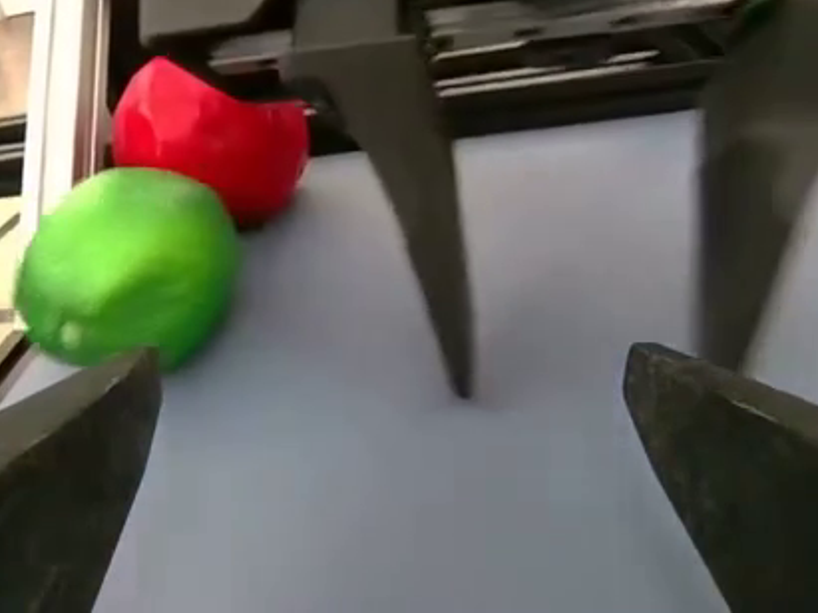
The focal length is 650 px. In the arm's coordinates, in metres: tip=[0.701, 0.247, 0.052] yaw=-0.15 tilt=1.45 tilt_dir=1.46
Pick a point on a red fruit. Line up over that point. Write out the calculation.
Red fruit: at (227, 142)
Spot straight below the gripper: (421, 488)
Offset right in the picture ≈ -0.043 m
Offset up in the picture ≈ 0.114 m
Picture right, in the arm's axes = (cos(yaw), sin(yaw)) = (cos(-0.15), sin(-0.15)) = (0.989, -0.149)
Picture up, in the arm's axes = (-sin(yaw), cos(yaw)) = (0.149, 0.989)
Move = offset right · picture right + offset up · picture up = -0.043 · (0.989, -0.149) + 0.114 · (0.149, 0.989) = (-0.026, 0.119) m
Target = tip + move = (0.701, 0.247) + (-0.026, 0.119) = (0.675, 0.366) m
Length of the move = √((-0.026)² + 0.119²) = 0.122 m
Lined up before moving (within 0.02 m)? 0.122 ≥ 0.02, so no
